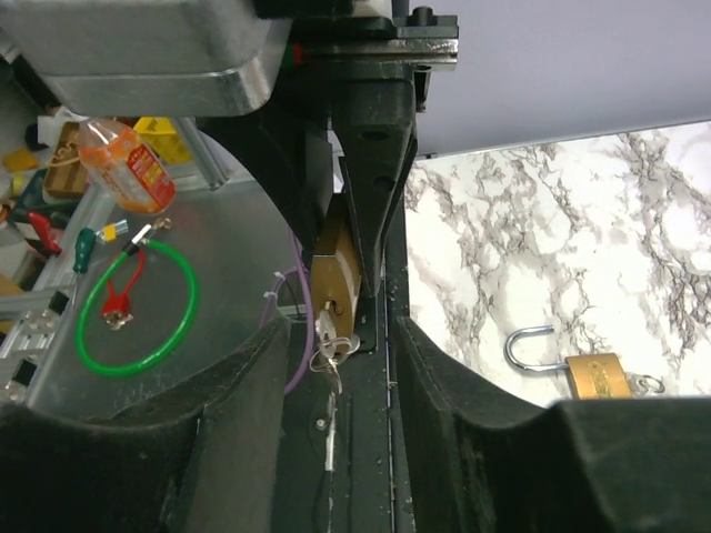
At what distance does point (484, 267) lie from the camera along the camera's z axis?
0.572 metres

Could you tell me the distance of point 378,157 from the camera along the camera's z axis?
140mm

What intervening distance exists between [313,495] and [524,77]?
24.85 inches

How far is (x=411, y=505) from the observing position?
0.297 ft

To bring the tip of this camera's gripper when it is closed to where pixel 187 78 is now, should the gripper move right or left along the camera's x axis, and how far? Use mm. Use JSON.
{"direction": "left", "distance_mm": 23}

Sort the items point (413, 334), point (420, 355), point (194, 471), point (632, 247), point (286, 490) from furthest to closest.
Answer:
1. point (632, 247)
2. point (286, 490)
3. point (413, 334)
4. point (420, 355)
5. point (194, 471)

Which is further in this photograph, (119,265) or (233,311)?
(119,265)

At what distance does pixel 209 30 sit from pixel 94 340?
68.0cm

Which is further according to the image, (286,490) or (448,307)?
(448,307)

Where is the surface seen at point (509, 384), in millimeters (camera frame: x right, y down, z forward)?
(165, 127, 476)

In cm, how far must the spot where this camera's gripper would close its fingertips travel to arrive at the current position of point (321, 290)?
2.7

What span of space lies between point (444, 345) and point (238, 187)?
46.6 cm

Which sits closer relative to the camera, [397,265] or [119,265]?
[397,265]

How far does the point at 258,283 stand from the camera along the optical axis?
0.628 metres

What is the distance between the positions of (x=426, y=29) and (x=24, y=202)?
2.409 meters

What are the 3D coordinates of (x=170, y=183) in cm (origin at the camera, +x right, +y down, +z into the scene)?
(-33.0, -15.0, 76.3)

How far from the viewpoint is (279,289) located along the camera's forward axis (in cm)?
61.5

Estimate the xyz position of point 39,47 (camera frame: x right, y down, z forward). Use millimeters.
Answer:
(-52, -36, 70)

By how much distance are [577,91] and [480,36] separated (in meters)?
0.186

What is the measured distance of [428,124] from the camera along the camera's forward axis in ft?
2.347

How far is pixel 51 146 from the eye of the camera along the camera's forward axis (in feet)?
6.295

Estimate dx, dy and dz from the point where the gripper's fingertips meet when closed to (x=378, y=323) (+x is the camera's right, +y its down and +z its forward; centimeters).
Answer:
(3.1, 5.0, 40.7)

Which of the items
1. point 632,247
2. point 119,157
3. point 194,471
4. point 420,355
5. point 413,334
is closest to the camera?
point 194,471

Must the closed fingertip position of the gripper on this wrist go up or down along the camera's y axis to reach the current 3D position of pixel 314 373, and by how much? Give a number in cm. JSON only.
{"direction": "down", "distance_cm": 10.7}

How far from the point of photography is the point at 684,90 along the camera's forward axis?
0.663 metres

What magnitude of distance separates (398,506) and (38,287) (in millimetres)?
677

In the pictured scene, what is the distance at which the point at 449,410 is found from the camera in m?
0.070
